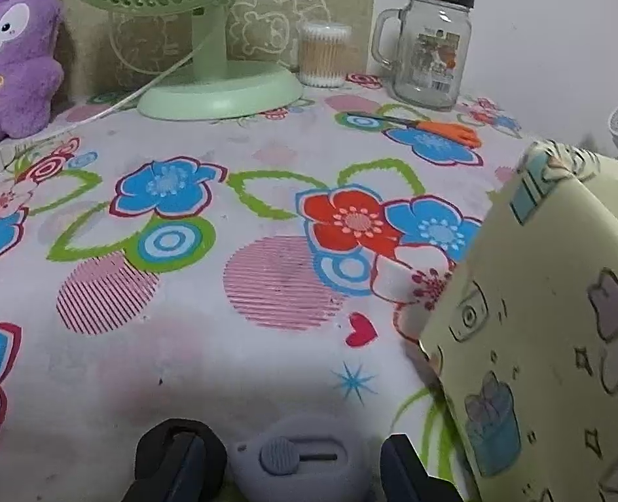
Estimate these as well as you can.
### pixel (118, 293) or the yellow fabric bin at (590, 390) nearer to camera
the yellow fabric bin at (590, 390)

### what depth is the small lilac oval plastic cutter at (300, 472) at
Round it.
roughly 11 cm

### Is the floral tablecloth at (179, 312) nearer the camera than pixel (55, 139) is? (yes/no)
yes

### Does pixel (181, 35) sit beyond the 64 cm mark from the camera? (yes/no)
no

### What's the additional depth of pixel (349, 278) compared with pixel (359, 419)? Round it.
roughly 6 cm

